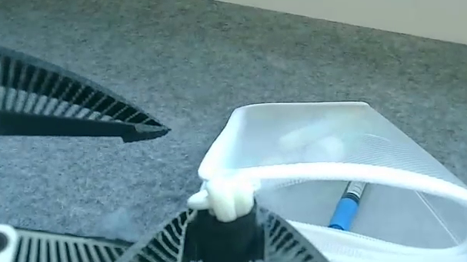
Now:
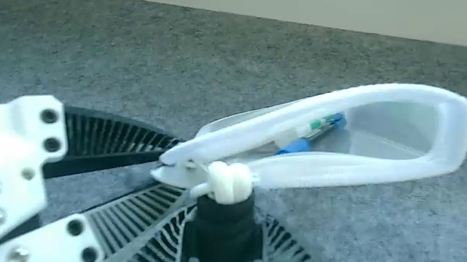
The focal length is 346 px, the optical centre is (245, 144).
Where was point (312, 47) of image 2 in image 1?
[341, 45]
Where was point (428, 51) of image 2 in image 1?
[462, 55]
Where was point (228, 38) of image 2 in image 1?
[256, 33]
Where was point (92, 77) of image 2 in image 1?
[120, 67]
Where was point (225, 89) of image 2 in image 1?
[251, 84]
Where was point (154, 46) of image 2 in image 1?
[181, 38]
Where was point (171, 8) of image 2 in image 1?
[199, 1]
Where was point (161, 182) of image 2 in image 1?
moved
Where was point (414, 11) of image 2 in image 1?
[449, 13]
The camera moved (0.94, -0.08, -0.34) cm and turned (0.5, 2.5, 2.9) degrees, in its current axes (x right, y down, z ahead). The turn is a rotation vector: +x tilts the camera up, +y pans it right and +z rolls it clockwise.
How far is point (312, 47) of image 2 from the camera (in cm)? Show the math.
Match in image 1: (341, 45)
Lens distortion: small
Without the rotation = (341, 45) rotated by (-0.5, -2.5, -2.9) degrees = (320, 45)
Shift in x = 320 - 312 = 8 px, too small to triangulate
Depth: about 44.6 cm
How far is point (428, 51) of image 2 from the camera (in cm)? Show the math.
Match in image 1: (462, 55)
Lens distortion: small
Without the rotation = (462, 55) rotated by (-0.5, -2.5, -2.9) degrees = (437, 50)
Shift in x = 437 - 428 = 9 px, too small to triangulate
Depth: about 43.7 cm
